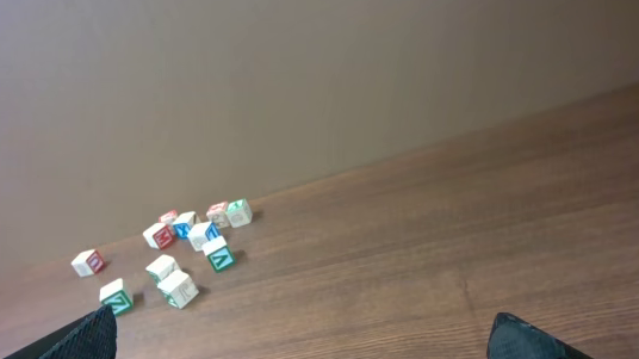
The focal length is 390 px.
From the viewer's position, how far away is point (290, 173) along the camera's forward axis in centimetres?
65.8

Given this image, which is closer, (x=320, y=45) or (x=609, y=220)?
(x=609, y=220)

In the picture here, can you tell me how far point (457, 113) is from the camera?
61.0 cm

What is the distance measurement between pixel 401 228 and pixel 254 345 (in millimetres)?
209

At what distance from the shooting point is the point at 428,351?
0.30 meters

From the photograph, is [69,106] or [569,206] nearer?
[569,206]

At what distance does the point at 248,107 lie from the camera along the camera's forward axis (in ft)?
2.00

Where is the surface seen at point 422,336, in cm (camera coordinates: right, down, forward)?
(8.3, 12.7, 31.3)

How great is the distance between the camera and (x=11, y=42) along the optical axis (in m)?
0.56

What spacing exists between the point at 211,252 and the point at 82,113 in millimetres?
340

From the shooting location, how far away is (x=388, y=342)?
0.32 meters

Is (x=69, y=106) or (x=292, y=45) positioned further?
(x=69, y=106)

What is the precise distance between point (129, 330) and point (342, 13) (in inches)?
19.62

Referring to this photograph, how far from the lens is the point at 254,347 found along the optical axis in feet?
1.18

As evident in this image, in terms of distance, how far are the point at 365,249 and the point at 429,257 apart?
0.246ft

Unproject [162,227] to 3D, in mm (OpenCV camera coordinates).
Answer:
(-256, 78, 617)

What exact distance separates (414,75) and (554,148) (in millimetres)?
213

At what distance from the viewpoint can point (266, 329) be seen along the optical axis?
0.38m

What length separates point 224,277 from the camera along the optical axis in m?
0.48

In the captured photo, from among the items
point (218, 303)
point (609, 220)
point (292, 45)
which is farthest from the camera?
point (292, 45)

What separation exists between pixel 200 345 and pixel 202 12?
0.44 metres

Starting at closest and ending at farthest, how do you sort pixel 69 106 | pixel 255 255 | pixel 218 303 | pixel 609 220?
pixel 609 220 → pixel 218 303 → pixel 255 255 → pixel 69 106

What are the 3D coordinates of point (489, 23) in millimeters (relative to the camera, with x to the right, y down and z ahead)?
(238, -219, 555)
